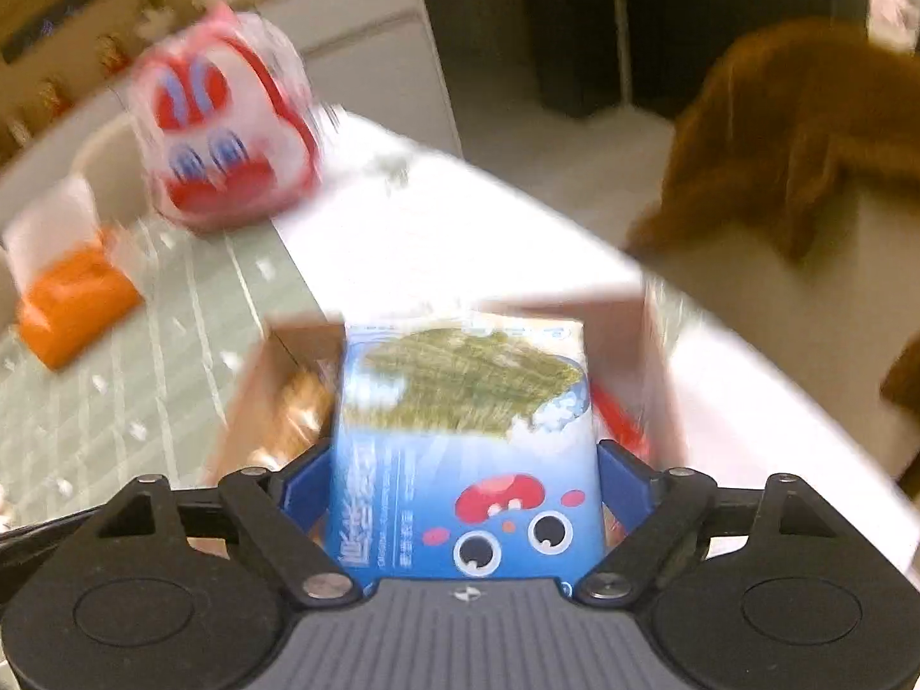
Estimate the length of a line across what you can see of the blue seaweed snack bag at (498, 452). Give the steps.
Actual span ≈ 7.2 cm
Edges: (333, 447), (595, 455)
Apparent span = √((595 − 333)² + (455 − 447)²) = 262 px
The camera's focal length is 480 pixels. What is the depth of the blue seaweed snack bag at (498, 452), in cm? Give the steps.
Distance = focal length × actual span ÷ apparent span = 480 × 7.2 ÷ 262 = 13.2 cm
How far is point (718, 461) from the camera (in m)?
0.196
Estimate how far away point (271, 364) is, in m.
0.232
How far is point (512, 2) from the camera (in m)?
2.008
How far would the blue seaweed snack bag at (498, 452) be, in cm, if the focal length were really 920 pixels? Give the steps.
Distance = focal length × actual span ÷ apparent span = 920 × 7.2 ÷ 262 = 25.3 cm
